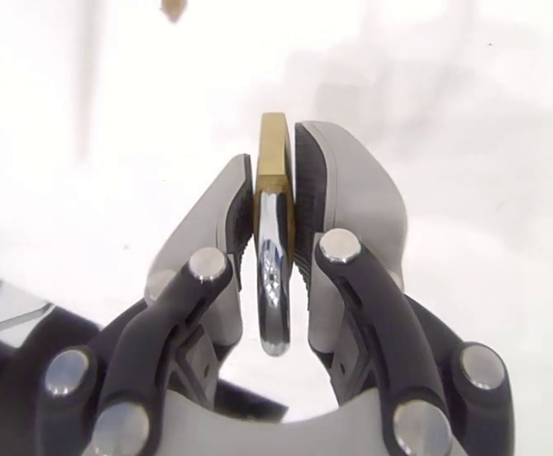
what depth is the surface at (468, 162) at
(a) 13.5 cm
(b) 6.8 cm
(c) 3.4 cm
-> (a) 13.5 cm
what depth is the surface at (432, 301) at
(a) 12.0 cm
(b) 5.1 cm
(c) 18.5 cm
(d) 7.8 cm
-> (c) 18.5 cm
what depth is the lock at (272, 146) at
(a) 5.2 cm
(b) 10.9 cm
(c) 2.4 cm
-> (b) 10.9 cm
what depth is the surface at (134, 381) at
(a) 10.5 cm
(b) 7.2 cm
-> (b) 7.2 cm
